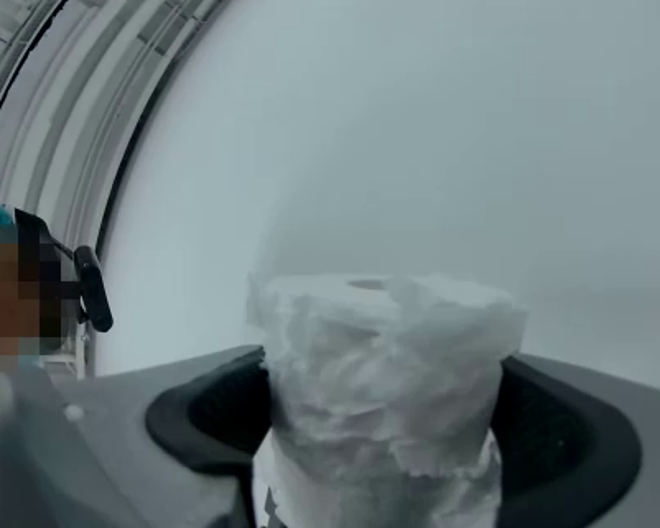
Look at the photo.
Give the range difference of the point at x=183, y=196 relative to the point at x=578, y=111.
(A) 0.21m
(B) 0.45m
(B) 0.45m
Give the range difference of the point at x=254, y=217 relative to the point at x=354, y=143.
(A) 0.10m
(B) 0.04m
(A) 0.10m
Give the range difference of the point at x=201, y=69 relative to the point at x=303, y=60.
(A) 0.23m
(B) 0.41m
(B) 0.41m
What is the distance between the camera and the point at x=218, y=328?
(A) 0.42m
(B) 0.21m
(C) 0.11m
(A) 0.42m
